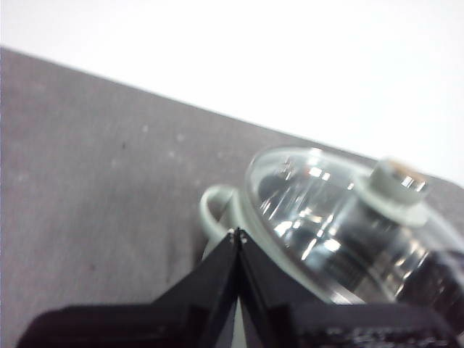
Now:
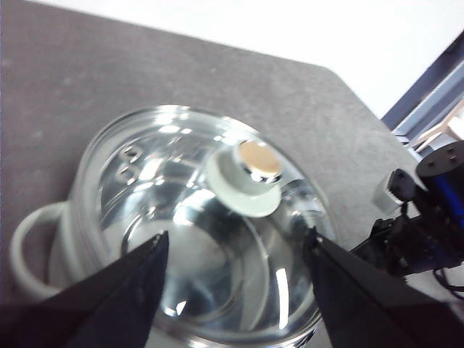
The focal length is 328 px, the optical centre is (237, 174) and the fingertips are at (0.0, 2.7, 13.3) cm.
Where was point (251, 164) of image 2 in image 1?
[400, 172]
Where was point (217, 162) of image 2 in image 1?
[365, 180]
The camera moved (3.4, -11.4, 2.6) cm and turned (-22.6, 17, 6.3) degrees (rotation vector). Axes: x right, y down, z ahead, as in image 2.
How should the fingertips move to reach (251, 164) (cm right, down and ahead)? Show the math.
Same point in image 1: (400, 172)
Lens distortion: small
Corrected for the turn = (400, 172) rotated by (22.6, -17, -6.3) degrees = (291, 28)
Disparity in y = 28 − 164 = -136 px
Pixels from centre = 28 − 174 = -146 px
Depth = (focal length × move down − pixels from centre × move ahead) / disparity = (328 × (-11.4) − (-146) × 2.6) / (-136) = (-3739.2 − (-379.6)) / (-136) = -3359.6 / (-136) = 24.7 cm
Right of the camera = (x − centre x) × depth / focal length = (251 − 237) × 24.7 / 328 = 1.1 cm
Down from the camera = (y − centre y) × depth / focal length = (164 − 174) × 24.7 / 328 = -0.8 cm
Offset = (right, down, depth) − fingertips = (1.1, -0.8, 24.7) − (0.0, 2.7, 13.3) = (1.1, -3.5, 11.4) cm
Would closing now pinch that exact spot? no
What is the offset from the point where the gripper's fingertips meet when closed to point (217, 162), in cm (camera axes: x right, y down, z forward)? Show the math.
Same point in image 1: (365, 180)
Lens distortion: small
Corrected for the turn = (365, 180) rotated by (22.6, -17, -6.3) degrees = (259, 39)
Disparity in y = 39 − 162 = -123 px
Pixels from centre = 39 − 174 = -135 px
Depth = (focal length × move down − pixels from centre × move ahead) / disparity = (328 × (-11.4) − (-135) × 2.6) / (-123) = (-3739.2 − (-351)) / (-123) = -3388.2 / (-123) = 27.5 cm
Right of the camera = (x − centre x) × depth / focal length = (217 − 237) × 27.5 / 328 = -1.7 cm
Down from the camera = (y − centre y) × depth / focal length = (162 − 174) × 27.5 / 328 = -1.0 cm
Offset = (right, down, depth) − fingertips = (-1.7, -1.0, 27.5) − (0.0, 2.7, 13.3) = (-1.7, -3.7, 14.2) cm
Would closing now pinch that exact spot? no
